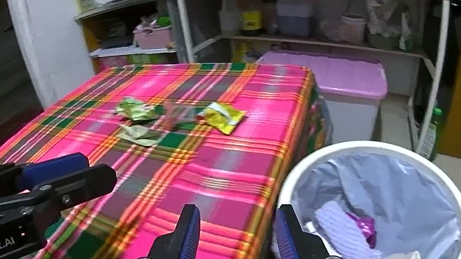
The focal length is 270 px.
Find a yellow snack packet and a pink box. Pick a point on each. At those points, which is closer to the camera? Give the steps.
Yellow snack packet: pixel (221, 115), depth: about 37.1 cm
Pink box: pixel (148, 38), depth: about 113.4 cm
Depths: 37.1 < 113.4
Closer to the camera: yellow snack packet
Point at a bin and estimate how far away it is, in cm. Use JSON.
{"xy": [418, 210], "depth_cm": 31.3}
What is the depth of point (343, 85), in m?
0.87
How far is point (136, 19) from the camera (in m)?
1.29
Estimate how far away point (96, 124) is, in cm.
45.1
